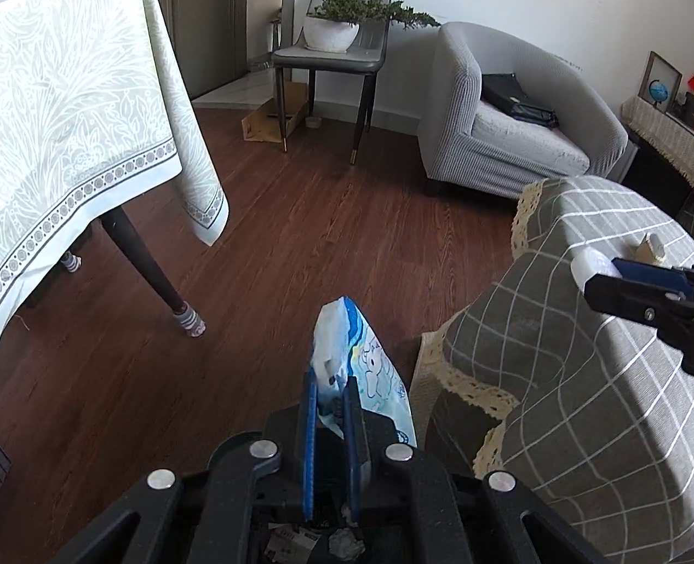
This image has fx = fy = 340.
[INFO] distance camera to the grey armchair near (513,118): 1000 mm
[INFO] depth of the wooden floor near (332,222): 1039 mm
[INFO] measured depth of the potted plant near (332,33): 1039 mm
